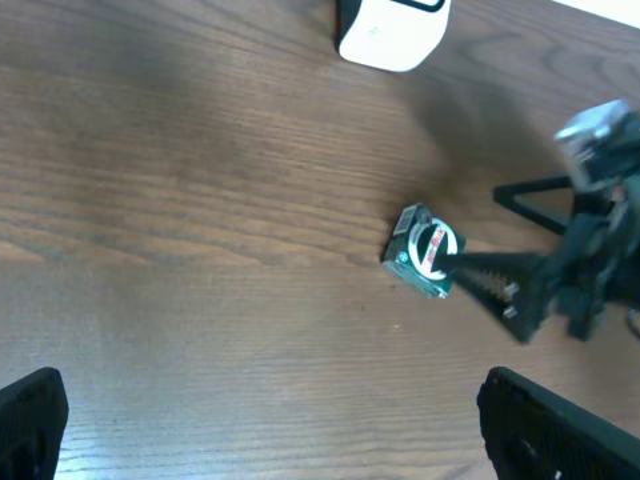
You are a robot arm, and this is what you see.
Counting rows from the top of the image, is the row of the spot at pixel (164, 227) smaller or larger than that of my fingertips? smaller
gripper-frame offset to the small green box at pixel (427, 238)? 14.1 cm to the right, 9.5 cm down and 27.7 cm forward
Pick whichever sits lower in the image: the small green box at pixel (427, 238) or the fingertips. the fingertips
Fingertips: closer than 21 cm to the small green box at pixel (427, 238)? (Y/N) N
